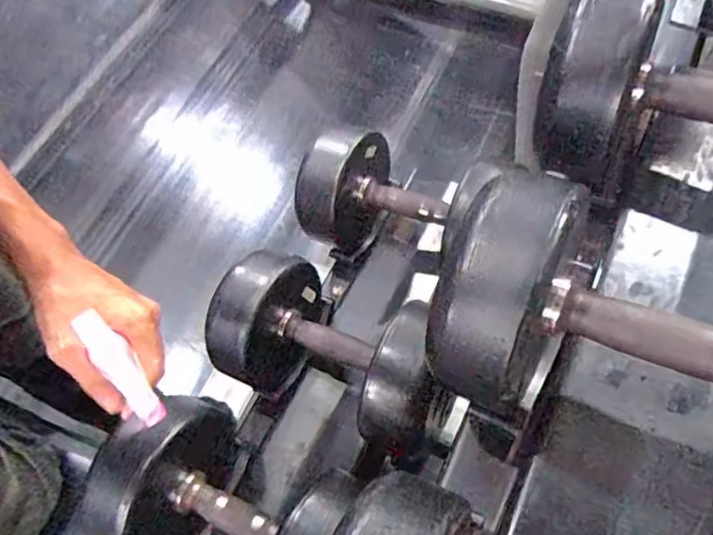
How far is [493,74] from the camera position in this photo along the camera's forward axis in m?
1.698

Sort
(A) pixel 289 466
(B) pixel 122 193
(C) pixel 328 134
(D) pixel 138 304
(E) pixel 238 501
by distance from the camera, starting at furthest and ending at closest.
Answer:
(B) pixel 122 193 > (C) pixel 328 134 > (A) pixel 289 466 > (E) pixel 238 501 > (D) pixel 138 304

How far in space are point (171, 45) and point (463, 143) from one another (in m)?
1.032

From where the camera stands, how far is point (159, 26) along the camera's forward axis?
1978 mm

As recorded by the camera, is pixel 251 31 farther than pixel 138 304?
Yes

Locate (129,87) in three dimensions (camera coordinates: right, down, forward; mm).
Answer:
(-742, -589, 1924)

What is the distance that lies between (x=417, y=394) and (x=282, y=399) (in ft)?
0.790

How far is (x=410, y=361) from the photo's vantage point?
582 millimetres

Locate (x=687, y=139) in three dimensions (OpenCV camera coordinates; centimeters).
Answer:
(28.6, -11.0, 50.9)

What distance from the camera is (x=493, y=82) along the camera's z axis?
169.6 centimetres

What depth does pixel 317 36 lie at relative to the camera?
1.870m

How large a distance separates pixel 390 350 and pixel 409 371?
0.047m

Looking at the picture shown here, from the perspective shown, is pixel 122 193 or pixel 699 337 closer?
pixel 699 337

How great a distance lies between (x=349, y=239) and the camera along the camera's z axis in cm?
83.3

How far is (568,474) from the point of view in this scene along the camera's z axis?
0.393 meters

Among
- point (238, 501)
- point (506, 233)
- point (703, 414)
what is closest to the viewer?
point (506, 233)

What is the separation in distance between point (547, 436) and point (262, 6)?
73.44 inches

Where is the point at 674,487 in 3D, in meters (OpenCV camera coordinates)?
(0.202, 0.140, 0.375)

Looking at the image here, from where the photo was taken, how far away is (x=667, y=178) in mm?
491

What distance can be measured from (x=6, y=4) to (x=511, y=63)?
178.5 centimetres

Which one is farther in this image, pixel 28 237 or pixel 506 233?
pixel 28 237

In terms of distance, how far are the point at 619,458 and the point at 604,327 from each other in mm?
93

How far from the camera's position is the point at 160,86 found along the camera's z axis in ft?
6.297
